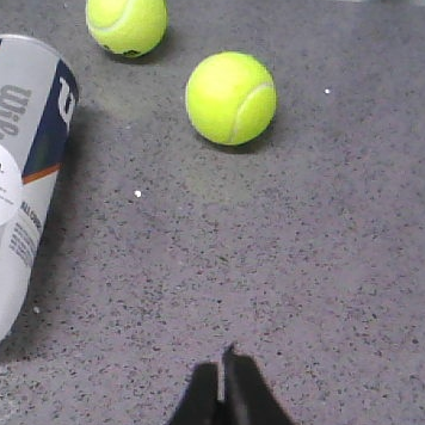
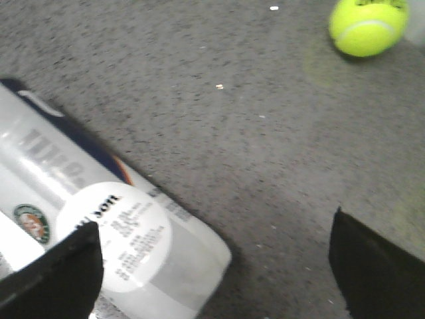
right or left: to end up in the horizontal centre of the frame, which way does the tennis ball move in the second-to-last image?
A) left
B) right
B
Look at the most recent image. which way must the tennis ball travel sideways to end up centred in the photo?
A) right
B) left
B
